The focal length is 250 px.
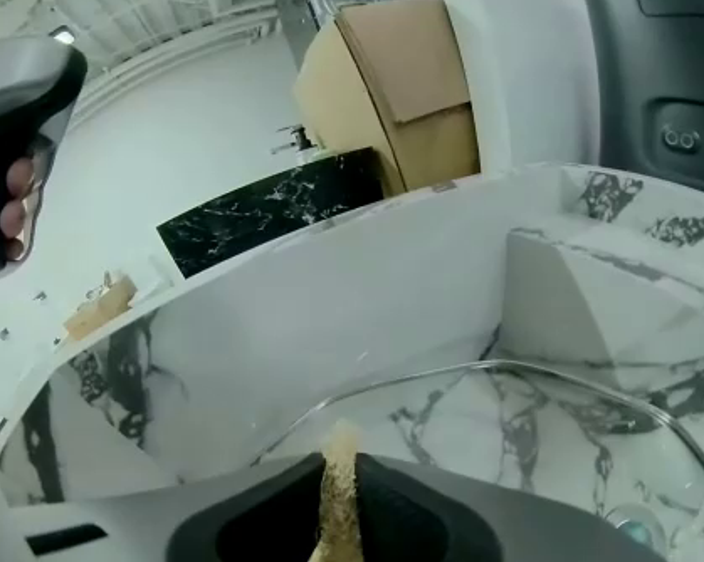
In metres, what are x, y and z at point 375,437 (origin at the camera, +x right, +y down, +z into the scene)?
(0.021, 0.128, 0.184)

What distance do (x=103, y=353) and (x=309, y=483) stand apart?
131 mm

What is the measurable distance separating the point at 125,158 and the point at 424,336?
138.73 inches

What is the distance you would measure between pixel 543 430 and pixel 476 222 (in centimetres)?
16.7

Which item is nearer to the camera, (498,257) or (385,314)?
(385,314)

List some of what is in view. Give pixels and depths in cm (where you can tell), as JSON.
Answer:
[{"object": "marble sink", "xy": [353, 301], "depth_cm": 15.1}, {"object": "thin yellow sponge", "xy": [336, 460], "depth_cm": 8.9}, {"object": "glass pot lid", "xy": [538, 450]}]

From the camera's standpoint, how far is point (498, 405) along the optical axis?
18.4 cm

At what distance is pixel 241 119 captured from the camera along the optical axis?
2517 mm

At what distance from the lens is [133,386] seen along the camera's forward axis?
0.112 meters

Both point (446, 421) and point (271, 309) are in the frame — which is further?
point (446, 421)

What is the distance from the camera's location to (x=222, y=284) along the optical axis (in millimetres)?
119

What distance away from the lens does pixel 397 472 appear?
7.4cm

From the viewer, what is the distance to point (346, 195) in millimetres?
588

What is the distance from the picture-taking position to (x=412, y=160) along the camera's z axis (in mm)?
540

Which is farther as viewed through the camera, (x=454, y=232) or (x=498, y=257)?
(x=498, y=257)

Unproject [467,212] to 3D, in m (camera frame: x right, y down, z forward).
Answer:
(0.074, -0.046, 0.160)

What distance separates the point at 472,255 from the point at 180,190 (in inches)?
126.17

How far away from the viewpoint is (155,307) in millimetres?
109
